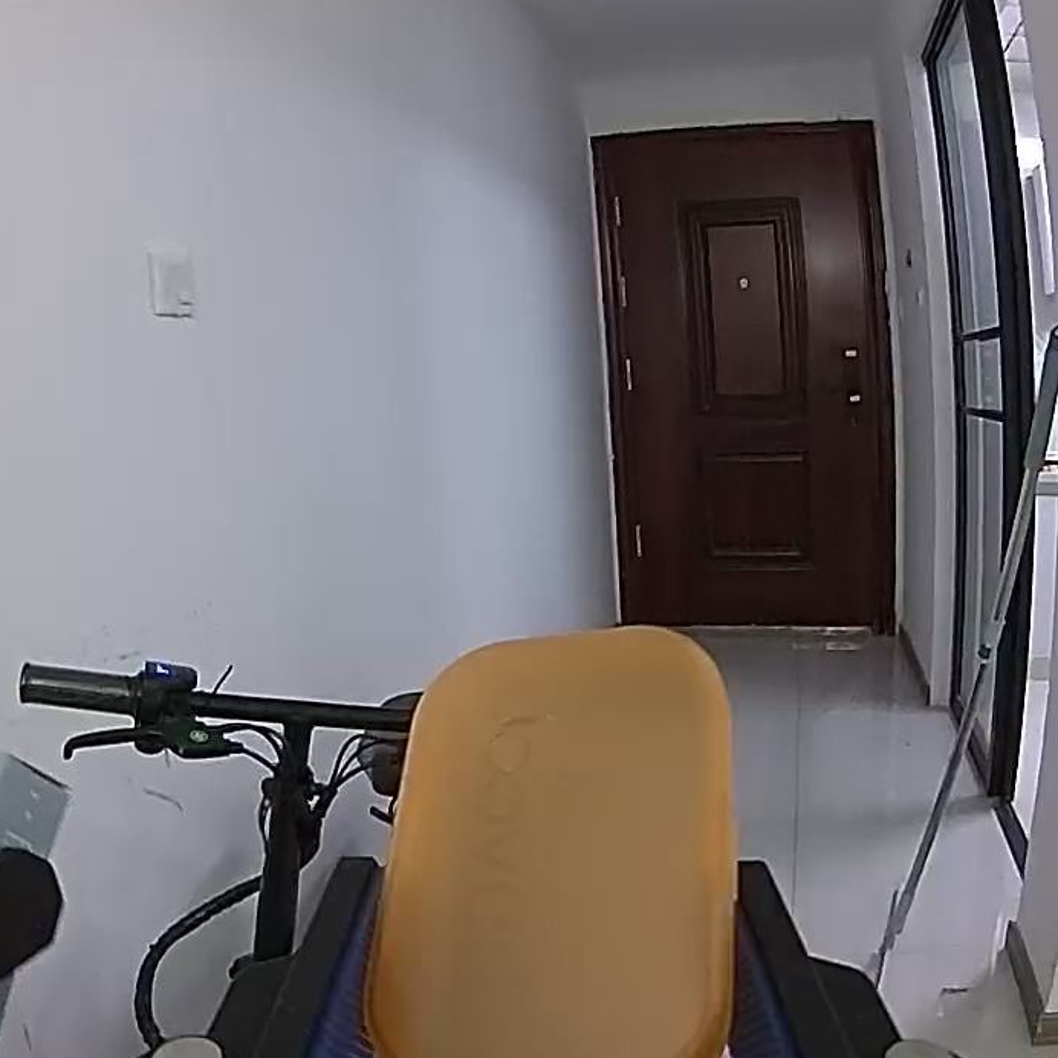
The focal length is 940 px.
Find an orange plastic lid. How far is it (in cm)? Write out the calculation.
Position in the image: (557, 892)
Endpoints: (390, 864), (734, 874)
Apparent size = sqrt((734 - 390)^2 + (874 - 864)^2) = 344 px
Physical size: about 3.7 cm
Depth = focal length * physical size / apparent size = 940 * 3.7 / 344 = 10.1 cm
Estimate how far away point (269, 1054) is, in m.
0.074
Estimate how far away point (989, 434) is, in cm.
232.4
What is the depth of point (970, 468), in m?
2.644
